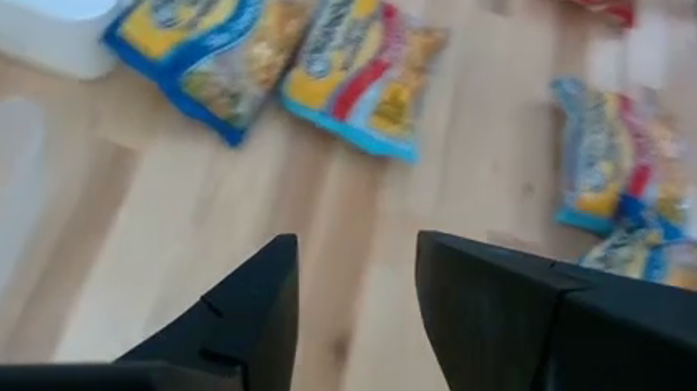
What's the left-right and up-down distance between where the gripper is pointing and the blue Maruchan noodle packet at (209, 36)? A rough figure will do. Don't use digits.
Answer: left by eight centimetres, up by one centimetre
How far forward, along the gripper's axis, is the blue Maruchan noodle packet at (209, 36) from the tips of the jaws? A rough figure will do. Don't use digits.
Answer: twenty-eight centimetres
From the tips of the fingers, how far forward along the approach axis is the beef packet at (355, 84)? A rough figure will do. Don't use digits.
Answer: thirty centimetres
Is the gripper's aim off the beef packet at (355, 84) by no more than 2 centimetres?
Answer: no
